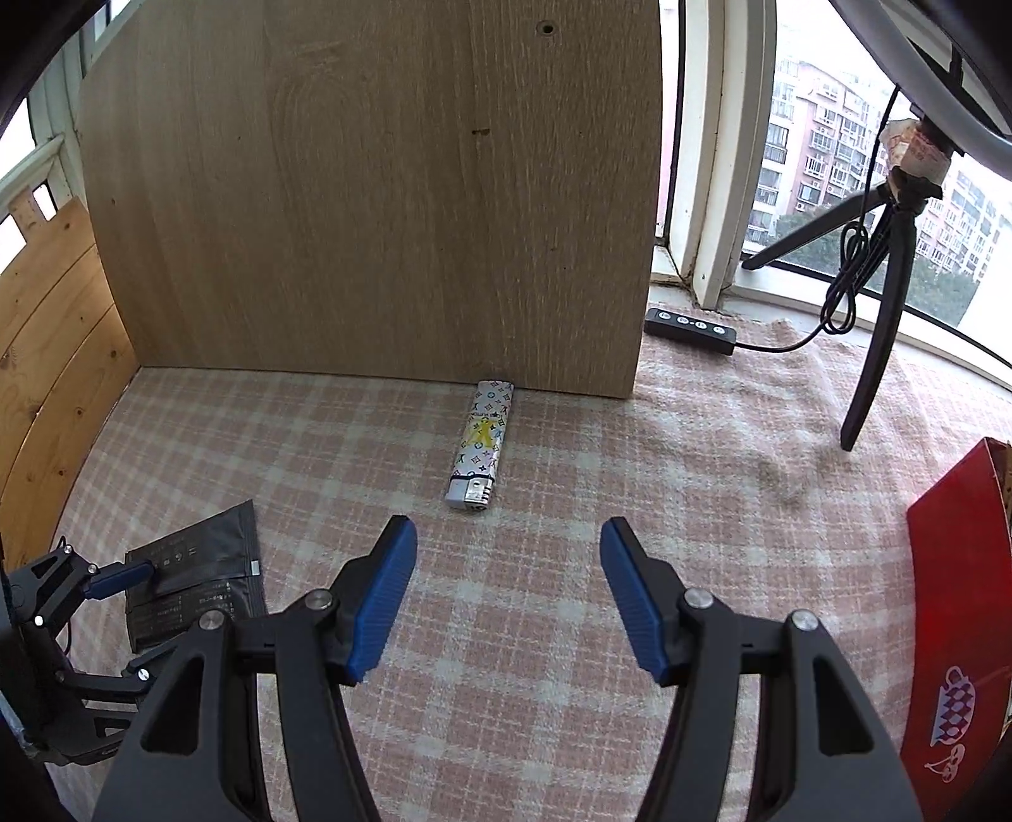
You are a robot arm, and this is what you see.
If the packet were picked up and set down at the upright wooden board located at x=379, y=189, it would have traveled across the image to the right.
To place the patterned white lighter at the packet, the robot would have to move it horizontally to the left in the image.
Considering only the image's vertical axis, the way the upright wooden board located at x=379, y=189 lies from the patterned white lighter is up.
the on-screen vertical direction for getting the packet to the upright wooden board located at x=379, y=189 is up
